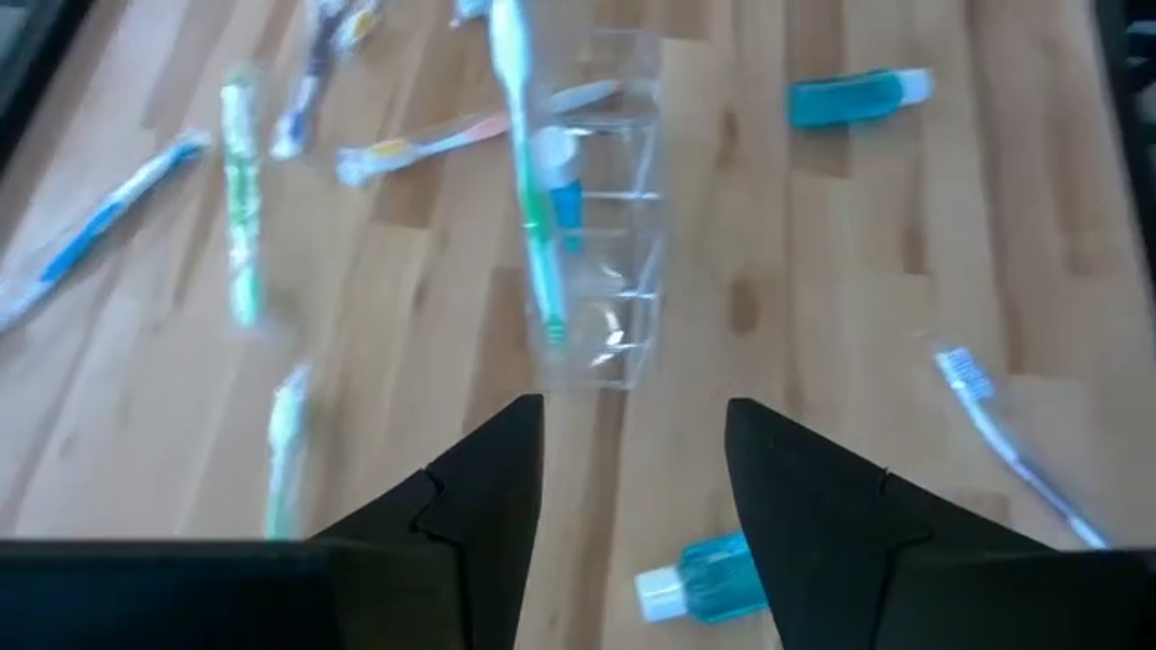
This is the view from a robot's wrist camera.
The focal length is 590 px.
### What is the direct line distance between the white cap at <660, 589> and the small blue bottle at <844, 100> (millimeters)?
326 millimeters.

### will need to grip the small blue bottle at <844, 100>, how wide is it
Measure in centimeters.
3.0 centimeters.

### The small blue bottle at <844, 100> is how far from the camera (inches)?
15.1 inches.

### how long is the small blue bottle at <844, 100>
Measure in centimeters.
9.8 centimeters.

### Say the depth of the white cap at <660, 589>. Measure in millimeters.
284 millimeters.

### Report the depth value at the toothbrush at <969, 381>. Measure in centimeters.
32.3 centimeters.

